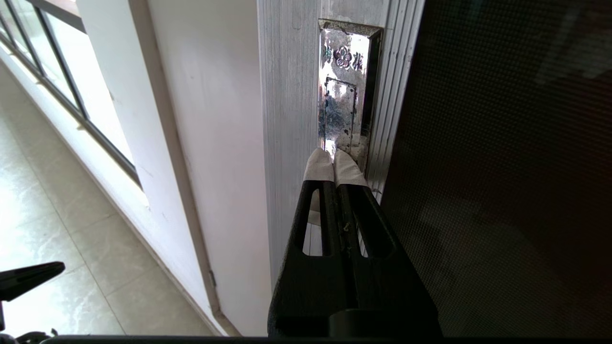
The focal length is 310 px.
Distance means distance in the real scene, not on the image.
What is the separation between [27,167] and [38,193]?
1.470 feet

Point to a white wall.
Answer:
(210, 144)

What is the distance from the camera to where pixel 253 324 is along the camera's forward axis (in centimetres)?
104.6

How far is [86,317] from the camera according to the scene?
153.8 cm

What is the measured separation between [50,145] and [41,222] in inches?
44.39

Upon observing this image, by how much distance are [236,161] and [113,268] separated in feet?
5.397

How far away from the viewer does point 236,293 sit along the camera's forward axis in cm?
100.3

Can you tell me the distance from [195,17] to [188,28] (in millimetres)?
35

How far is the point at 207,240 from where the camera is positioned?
0.957 m

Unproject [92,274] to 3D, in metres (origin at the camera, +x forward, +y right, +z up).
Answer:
(1.737, -1.226, -0.577)

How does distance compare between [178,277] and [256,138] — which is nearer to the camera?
[256,138]

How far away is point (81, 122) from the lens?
2121mm

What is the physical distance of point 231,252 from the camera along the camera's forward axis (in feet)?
2.755

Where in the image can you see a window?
(43, 62)

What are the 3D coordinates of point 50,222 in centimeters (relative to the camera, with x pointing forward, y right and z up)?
(205.5, -173.1, -33.3)

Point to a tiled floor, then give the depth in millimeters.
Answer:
(57, 215), 2111 millimeters

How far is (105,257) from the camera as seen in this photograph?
6.006 ft

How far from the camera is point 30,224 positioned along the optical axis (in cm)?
204.4

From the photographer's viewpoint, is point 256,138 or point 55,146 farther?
point 55,146

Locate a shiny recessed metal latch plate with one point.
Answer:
(342, 96)

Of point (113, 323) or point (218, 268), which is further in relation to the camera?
point (113, 323)
